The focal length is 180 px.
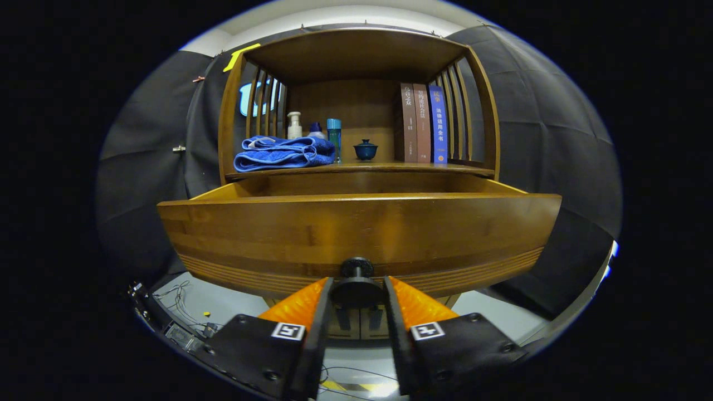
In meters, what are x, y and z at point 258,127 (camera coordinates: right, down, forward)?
(-0.273, -0.245, 0.387)

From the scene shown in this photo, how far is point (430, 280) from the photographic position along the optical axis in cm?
15.7

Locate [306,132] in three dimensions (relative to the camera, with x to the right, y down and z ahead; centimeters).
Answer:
(-19.5, -30.8, 57.7)

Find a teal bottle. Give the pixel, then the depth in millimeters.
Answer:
(333,133), 460 millimeters

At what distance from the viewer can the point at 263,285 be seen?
156mm

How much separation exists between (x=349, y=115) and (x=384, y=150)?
190mm

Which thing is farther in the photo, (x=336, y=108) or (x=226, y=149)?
(x=336, y=108)

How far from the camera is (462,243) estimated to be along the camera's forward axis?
14.6 centimetres

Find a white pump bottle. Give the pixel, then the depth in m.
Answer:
(294, 125), 0.458 m

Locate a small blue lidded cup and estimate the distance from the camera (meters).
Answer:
[365,151], 0.498 meters

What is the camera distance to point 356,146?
0.50 metres

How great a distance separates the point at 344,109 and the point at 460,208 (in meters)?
0.59

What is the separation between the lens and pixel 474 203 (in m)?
0.13

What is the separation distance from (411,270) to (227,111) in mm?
438

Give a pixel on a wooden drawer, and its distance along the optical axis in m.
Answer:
(356,234), 0.140 m

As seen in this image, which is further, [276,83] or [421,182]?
[276,83]

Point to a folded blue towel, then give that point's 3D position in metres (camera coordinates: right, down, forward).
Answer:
(281, 153), at (-0.141, -0.109, 0.287)

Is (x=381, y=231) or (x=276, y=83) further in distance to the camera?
(x=276, y=83)

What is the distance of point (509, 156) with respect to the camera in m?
0.63

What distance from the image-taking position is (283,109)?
520 millimetres

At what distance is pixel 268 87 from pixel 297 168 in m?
0.41

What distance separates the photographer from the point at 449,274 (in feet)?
0.51

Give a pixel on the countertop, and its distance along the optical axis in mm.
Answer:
(390, 165), 299 mm
